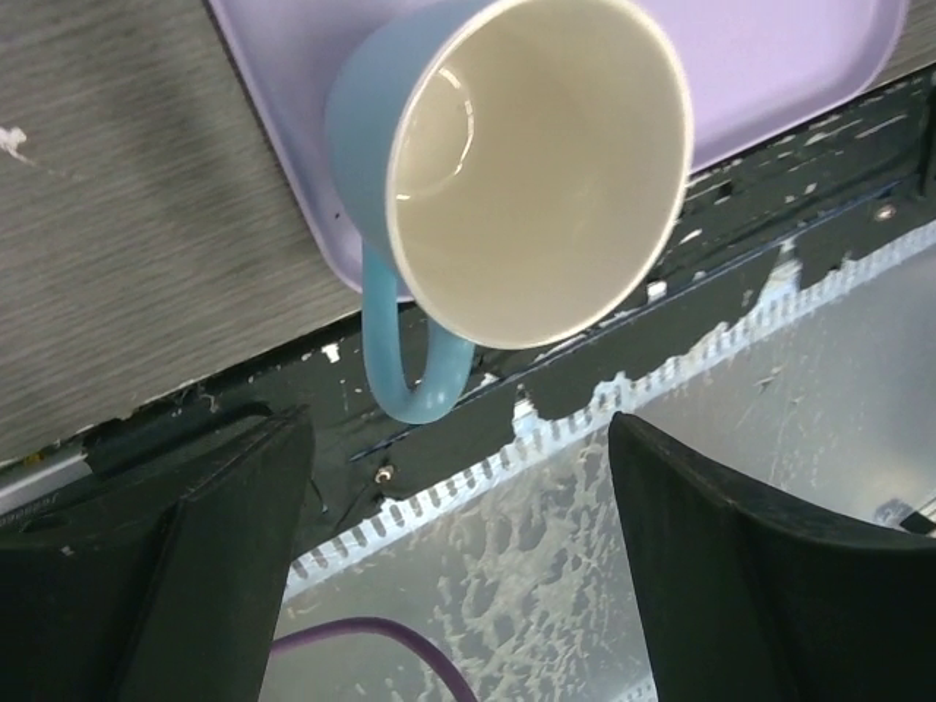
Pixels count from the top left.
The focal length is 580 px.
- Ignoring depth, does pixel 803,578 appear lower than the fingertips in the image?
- Yes
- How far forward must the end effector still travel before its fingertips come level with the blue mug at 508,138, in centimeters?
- 9.7 cm
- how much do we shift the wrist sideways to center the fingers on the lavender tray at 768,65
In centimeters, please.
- Right: 14.5 cm
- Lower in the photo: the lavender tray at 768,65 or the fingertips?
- The fingertips
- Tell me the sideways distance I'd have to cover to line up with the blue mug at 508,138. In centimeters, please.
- Right: 1.5 cm
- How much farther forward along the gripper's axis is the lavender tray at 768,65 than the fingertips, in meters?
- 0.198 m
